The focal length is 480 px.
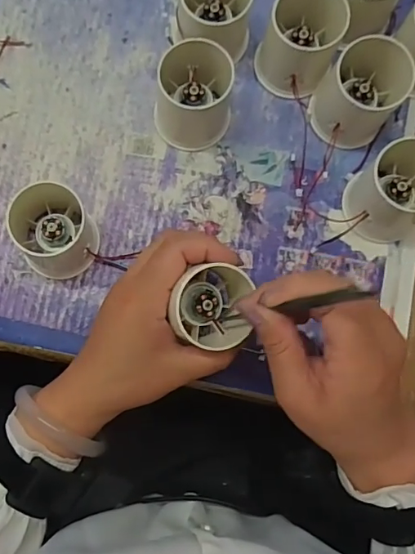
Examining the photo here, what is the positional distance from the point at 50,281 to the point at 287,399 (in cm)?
19.1

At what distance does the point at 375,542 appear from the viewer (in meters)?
0.308

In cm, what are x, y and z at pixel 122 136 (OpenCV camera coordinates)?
(-6.7, -10.6, 37.5)

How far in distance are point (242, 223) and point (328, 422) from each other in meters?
0.163

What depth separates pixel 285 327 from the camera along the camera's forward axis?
9.88 inches

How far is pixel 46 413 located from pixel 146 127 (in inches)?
8.91

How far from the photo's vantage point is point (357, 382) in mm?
237

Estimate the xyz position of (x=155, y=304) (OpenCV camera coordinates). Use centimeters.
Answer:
(-3.1, 1.7, 27.8)

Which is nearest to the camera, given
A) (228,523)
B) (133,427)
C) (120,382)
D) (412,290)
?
(120,382)

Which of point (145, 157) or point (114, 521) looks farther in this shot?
point (145, 157)

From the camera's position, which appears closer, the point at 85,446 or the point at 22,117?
the point at 85,446

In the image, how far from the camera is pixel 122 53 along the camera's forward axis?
390 mm

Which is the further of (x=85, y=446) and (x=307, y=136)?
(x=307, y=136)

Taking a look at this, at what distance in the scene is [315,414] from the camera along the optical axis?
0.257 meters

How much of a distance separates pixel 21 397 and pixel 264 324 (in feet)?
0.535

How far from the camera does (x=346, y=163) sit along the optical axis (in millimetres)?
381

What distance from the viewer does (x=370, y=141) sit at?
38.4 centimetres

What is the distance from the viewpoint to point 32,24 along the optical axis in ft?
1.268

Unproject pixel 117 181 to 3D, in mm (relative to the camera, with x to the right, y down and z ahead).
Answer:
(-70, -71, 367)

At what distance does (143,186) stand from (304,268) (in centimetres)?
13.4

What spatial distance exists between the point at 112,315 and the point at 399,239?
21.8 centimetres

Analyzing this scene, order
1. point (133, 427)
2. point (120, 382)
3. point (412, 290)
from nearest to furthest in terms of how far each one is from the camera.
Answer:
point (120, 382) < point (412, 290) < point (133, 427)

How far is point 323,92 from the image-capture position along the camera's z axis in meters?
0.383
